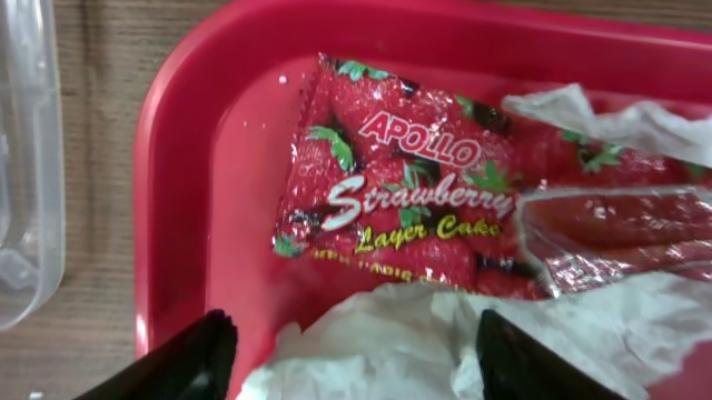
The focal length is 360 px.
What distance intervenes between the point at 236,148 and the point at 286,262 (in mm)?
39

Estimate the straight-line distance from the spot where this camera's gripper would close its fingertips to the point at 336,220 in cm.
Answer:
3.1

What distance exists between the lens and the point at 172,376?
66 mm

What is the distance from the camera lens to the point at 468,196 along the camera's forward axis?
103mm

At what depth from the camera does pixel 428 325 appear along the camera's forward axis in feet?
0.32

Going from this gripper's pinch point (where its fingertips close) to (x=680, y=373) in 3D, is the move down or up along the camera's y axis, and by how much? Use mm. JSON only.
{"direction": "down", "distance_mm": 30}

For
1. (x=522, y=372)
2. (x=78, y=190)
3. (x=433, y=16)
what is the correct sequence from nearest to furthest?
1. (x=522, y=372)
2. (x=433, y=16)
3. (x=78, y=190)

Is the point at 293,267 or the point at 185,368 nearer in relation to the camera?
the point at 185,368

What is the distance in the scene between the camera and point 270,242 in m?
0.12

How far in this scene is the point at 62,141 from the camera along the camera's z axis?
0.10m

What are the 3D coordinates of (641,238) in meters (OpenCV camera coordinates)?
(0.076, 0.010, 0.096)

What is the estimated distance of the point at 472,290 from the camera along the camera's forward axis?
10.0 centimetres

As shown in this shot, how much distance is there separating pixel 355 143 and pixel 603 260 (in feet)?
0.24

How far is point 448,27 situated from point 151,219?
3.70 inches

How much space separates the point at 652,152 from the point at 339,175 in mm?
88

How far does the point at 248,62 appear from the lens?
0.10 meters

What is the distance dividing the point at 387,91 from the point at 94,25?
0.09 m

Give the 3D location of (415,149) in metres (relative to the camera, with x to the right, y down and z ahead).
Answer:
(0.017, -0.015, 0.104)

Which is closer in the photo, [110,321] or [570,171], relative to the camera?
[570,171]

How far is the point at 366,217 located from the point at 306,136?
1.17 inches

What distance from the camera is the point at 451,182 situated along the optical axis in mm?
104

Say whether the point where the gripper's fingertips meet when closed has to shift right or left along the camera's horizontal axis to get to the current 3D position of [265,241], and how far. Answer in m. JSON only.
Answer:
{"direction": "left", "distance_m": 0.028}

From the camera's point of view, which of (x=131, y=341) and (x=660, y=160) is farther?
(x=131, y=341)

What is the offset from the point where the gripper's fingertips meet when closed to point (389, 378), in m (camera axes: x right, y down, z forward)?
(0.010, 0.013, 0.000)

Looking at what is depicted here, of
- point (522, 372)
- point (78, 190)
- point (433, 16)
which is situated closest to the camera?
point (522, 372)

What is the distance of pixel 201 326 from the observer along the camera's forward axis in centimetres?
8.0

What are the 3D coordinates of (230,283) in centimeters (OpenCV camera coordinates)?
(-4.1, 2.7, 11.7)
